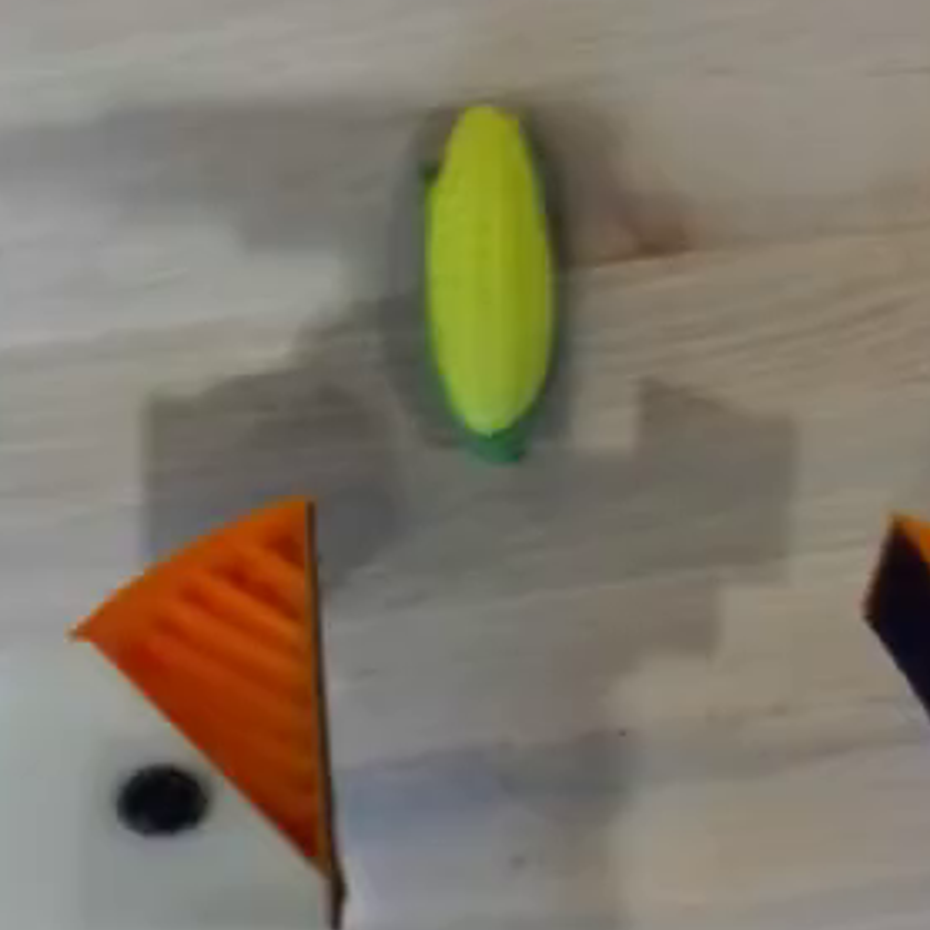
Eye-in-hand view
[INFO] width of the vegetable: 3.5 cm.
[INFO] depth to the vegetable: 31.4 cm.
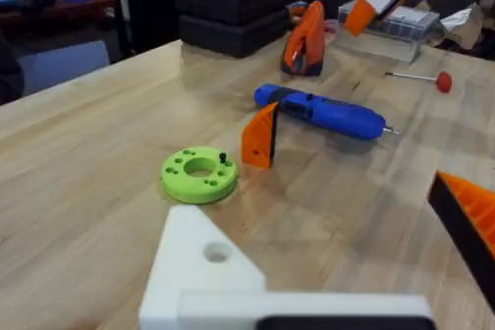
[INFO] width of the small orange wedge: 4.2 cm.
[INFO] depth to the small orange wedge: 43.7 cm.
